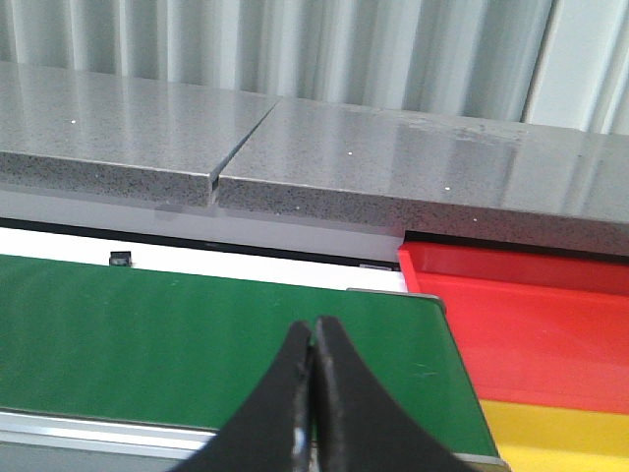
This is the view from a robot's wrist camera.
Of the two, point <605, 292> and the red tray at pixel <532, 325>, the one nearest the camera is the red tray at pixel <532, 325>.
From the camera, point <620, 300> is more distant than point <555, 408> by 21 cm.
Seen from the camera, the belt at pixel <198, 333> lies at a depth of 31 cm.
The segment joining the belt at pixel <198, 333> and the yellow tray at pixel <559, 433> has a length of 26 cm.
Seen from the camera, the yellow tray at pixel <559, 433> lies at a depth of 34 cm.
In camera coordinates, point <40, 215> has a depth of 58 cm.
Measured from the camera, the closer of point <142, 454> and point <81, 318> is point <142, 454>.
